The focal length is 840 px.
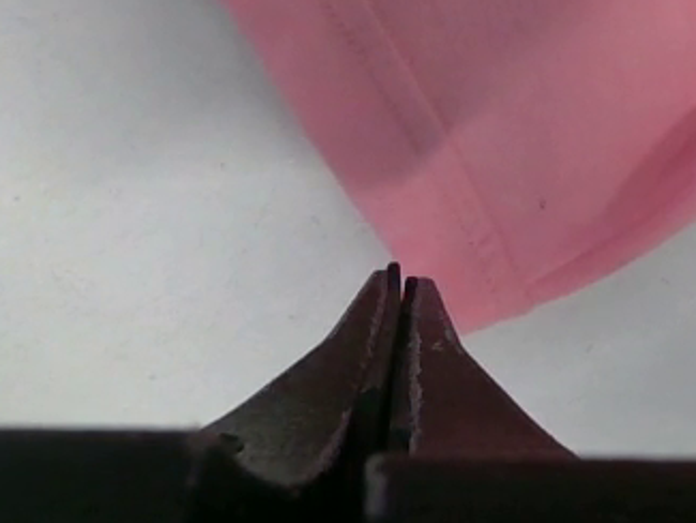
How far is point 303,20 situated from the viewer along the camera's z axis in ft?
0.486

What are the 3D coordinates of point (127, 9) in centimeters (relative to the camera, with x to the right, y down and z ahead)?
(-3.8, -4.3, 14.5)

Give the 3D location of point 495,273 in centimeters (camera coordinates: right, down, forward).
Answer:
(3.4, 0.3, 19.1)

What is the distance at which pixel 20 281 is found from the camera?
185mm

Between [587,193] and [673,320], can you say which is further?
[673,320]

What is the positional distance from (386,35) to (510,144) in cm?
3.6

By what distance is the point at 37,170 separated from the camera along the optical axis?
16.6 centimetres

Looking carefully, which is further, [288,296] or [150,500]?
[288,296]

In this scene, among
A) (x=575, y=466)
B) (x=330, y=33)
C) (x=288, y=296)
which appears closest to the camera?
(x=575, y=466)

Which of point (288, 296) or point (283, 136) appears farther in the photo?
point (288, 296)

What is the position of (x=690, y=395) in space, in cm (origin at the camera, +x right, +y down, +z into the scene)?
(9.8, 3.9, 23.4)

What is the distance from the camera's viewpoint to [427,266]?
0.189 meters

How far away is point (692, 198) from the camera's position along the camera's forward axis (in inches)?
7.10

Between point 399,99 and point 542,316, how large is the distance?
0.246 ft

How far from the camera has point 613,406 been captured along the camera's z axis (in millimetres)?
234

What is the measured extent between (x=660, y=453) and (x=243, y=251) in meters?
0.148

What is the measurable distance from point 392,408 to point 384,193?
0.297ft

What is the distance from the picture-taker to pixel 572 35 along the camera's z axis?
0.153 meters

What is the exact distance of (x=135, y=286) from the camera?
0.189 metres

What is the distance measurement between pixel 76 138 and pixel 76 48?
1.9 centimetres

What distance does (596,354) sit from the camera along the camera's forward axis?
0.218 metres

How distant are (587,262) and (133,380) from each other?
111 mm

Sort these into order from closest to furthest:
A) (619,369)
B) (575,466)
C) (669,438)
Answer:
(575,466) → (619,369) → (669,438)
